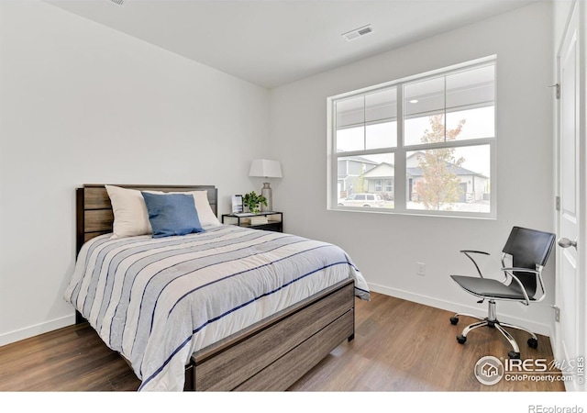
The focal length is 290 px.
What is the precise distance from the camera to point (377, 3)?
238cm

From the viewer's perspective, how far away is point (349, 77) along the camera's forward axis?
138 inches

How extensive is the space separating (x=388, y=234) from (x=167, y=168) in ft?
8.32

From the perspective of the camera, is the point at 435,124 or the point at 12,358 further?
the point at 435,124

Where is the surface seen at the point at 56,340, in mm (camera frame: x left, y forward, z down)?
(1861, 2309, 1054)

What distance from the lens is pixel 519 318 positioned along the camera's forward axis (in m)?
2.47

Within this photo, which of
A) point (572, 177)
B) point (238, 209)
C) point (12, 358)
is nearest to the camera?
point (572, 177)

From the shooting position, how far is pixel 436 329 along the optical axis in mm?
2453

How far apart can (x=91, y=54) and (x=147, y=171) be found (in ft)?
3.67

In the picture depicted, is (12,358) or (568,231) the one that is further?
(12,358)

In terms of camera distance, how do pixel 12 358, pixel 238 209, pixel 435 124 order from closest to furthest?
pixel 12 358, pixel 435 124, pixel 238 209

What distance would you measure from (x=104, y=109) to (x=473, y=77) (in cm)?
347

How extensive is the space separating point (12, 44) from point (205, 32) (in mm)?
1487

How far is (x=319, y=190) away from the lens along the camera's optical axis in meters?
3.85

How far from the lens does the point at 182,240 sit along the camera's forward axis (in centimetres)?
228

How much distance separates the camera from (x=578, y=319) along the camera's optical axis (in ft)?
4.56

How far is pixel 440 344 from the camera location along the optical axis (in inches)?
87.4

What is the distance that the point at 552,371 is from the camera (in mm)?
1879

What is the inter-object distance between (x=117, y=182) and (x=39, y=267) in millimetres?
934

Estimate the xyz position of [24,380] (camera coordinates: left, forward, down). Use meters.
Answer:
(1.67, 1.82, 1.08)

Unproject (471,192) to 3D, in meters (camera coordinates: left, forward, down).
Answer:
(-1.67, 2.76, -0.13)

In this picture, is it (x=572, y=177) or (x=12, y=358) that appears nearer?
(x=572, y=177)

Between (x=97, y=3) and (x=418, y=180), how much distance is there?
3.29m
